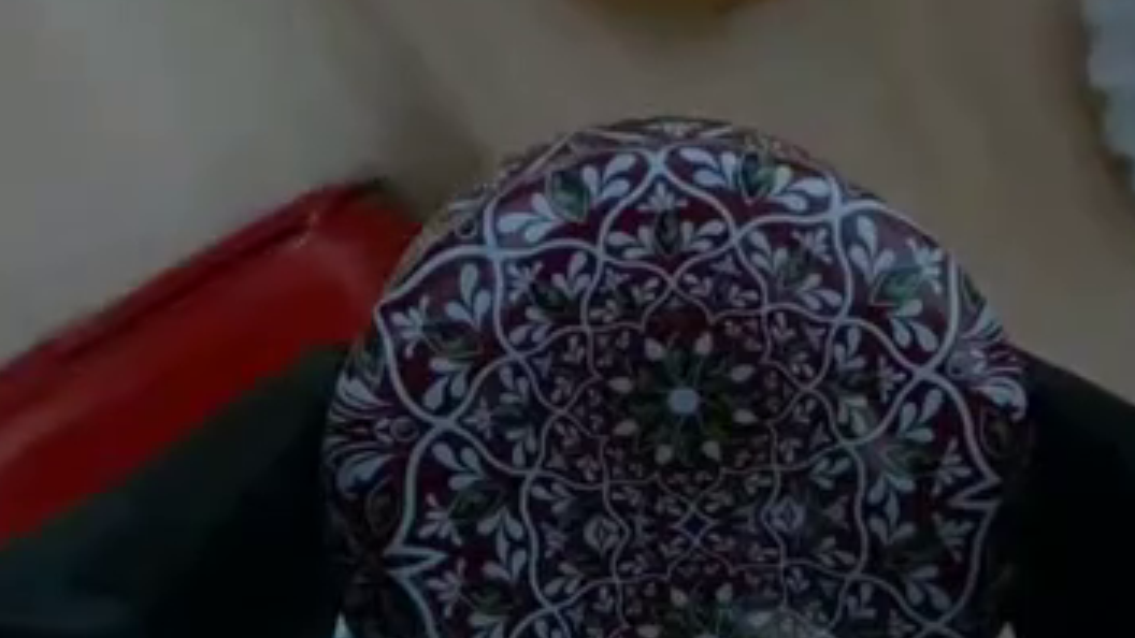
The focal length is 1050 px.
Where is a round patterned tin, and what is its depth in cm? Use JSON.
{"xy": [675, 443], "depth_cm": 8.3}
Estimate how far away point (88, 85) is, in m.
0.209
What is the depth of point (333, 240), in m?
0.175
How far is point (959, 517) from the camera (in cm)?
8.3
